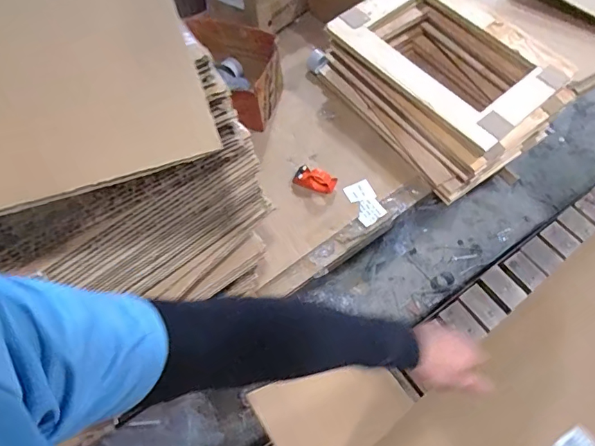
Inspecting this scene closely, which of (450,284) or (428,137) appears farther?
(450,284)

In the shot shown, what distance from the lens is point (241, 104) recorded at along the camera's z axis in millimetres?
1472

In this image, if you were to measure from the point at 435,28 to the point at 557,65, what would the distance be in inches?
17.63

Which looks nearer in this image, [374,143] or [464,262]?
[374,143]

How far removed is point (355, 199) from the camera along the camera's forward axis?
146.9 cm

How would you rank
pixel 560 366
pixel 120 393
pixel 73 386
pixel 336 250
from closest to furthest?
pixel 73 386, pixel 120 393, pixel 560 366, pixel 336 250

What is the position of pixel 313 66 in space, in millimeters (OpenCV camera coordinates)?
(59, -567, 1680)

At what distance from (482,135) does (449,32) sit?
500 millimetres

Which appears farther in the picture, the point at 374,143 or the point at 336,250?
the point at 374,143

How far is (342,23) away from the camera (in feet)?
5.123

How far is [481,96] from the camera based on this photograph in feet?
5.560

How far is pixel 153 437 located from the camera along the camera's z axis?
1.438m

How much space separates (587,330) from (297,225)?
942 mm

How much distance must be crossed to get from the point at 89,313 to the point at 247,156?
0.555 metres

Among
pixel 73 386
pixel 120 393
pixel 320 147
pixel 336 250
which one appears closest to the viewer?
pixel 73 386

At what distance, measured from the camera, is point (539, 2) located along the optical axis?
1.692 m

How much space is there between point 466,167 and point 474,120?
14.3 centimetres

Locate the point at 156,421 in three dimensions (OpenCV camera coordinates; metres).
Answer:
(-0.420, 0.595, 1.419)

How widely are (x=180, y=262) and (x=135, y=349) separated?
60.8 centimetres

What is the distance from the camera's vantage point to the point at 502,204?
2228 millimetres

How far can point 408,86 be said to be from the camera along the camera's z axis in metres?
1.490

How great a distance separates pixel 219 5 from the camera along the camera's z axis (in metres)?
1.725

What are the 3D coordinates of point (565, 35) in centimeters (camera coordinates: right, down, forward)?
(93.5, -65.4, 155.7)
